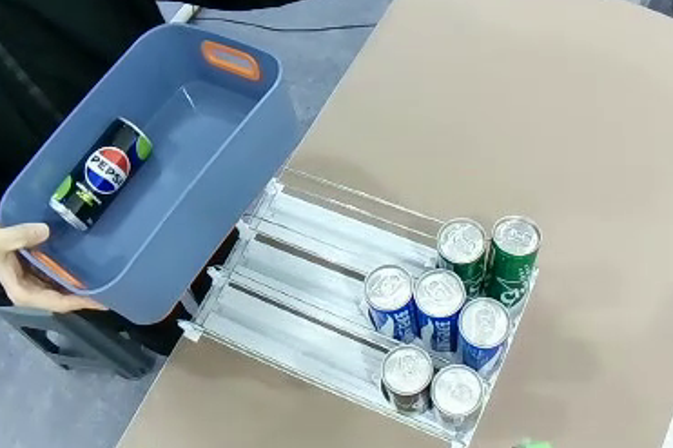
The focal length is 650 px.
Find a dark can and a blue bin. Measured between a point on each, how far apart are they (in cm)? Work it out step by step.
Dark can: pixel (84, 196), depth ~ 62.3 cm
Blue bin: pixel (204, 93), depth ~ 70.8 cm
Offset in the image plane ~ 16.2 cm
Depth offset = 70.8 - 62.3 = 8.5 cm
Straight-line distance = sqrt(offset in the image plane**2 + depth offset**2) = sqrt(16.2**2 + 8.5**2) = 18.3 cm
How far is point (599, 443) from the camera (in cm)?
69.1
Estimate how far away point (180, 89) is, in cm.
71.4
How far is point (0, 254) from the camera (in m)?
0.563
